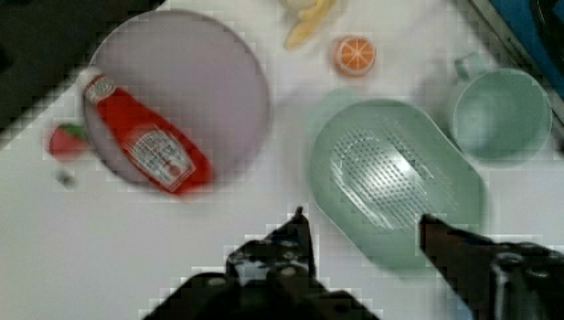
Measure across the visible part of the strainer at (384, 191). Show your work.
True size ≈ 17.9 cm
Edges: (341, 229), (446, 137)
Size in pixels = sqrt((446 - 341)^2 + (229 - 137)^2) = 140 px
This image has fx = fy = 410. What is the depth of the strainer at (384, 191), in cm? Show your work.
Distance = focal length * true size / size in pixels = 410 * 17.9 / 140 = 52.4 cm
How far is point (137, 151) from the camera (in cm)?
50.2
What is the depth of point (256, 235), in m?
0.570
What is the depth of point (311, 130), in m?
0.578
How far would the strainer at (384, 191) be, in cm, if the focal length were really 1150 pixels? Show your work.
Distance = focal length * true size / size in pixels = 1150 * 17.9 / 140 = 147.0 cm
